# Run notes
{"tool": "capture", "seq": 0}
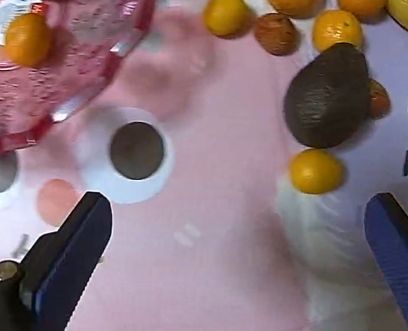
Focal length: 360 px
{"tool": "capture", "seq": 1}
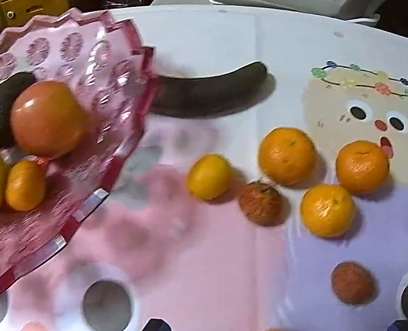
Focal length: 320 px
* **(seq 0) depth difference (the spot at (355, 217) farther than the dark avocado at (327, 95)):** 4.1cm.
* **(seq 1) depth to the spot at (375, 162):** 22.7cm.
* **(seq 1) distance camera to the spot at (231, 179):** 24.2cm.
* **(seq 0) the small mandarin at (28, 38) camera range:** 22.9cm.
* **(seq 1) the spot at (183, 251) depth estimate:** 23.2cm.
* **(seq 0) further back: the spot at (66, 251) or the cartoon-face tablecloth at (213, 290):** The cartoon-face tablecloth at (213, 290).
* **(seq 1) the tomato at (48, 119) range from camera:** 23.1cm.
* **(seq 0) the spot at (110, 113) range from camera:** 26.0cm.
